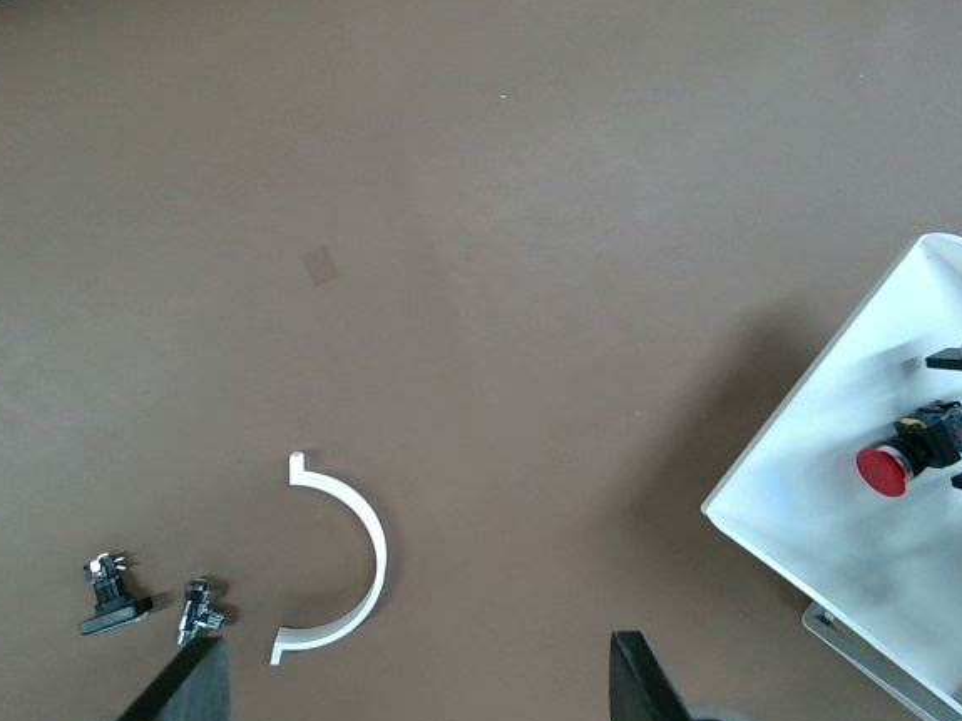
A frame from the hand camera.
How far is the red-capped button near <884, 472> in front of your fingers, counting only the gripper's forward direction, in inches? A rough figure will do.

approx. 11 inches

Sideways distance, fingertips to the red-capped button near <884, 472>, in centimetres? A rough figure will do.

right 30 centimetres

